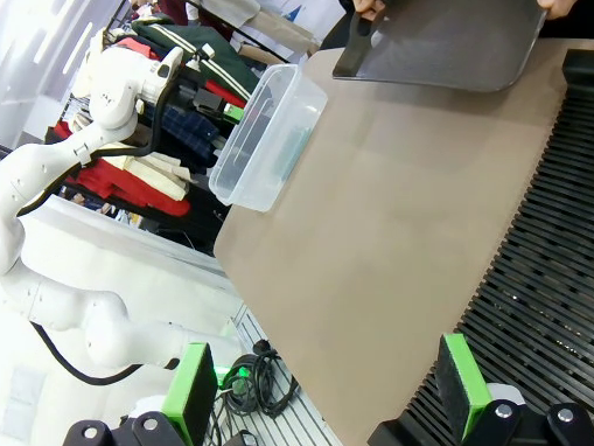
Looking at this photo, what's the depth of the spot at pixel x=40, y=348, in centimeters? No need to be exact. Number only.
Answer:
165
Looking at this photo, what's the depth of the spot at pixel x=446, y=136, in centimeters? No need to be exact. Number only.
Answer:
55
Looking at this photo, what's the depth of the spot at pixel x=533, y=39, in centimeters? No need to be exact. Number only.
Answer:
39
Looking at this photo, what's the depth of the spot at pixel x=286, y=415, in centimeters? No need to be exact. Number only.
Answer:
83
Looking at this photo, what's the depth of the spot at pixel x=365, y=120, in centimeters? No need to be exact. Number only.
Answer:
73
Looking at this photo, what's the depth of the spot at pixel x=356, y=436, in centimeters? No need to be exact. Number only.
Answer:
48
